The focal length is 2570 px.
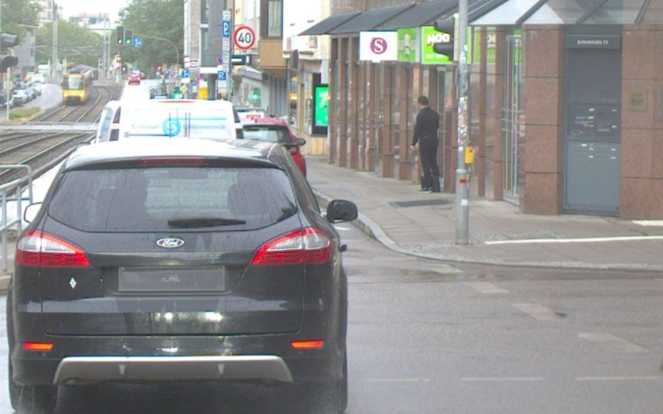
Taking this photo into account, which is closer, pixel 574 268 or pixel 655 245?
pixel 574 268

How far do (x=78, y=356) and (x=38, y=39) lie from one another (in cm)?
2098

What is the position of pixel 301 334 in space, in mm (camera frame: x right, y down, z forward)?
(-146, 622, 12587)

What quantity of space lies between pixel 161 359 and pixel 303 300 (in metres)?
0.76

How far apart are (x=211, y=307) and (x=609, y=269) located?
1444 cm

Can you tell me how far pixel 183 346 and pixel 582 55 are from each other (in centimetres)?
2388

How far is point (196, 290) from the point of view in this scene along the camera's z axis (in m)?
12.6

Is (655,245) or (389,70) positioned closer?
(655,245)

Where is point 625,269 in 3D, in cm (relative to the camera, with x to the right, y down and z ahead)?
(302, 63, 2661)

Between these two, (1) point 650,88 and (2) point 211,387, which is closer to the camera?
(2) point 211,387

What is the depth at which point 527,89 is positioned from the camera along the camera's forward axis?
129ft

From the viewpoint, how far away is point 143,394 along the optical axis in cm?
1276

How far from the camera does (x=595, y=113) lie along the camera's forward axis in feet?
118

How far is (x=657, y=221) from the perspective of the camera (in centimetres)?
3417

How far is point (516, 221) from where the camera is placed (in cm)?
3436

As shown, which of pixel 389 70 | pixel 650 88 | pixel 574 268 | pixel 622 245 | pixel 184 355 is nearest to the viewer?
pixel 184 355

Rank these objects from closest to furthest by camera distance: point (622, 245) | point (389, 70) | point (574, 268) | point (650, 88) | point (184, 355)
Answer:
point (184, 355)
point (574, 268)
point (622, 245)
point (650, 88)
point (389, 70)

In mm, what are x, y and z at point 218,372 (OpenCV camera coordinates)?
(-550, 803, 12552)

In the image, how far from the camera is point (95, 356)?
12.6m

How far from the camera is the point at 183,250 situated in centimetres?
1257

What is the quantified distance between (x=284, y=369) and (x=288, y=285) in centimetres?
41

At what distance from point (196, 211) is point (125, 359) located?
2.64 ft

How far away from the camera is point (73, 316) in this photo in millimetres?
12716
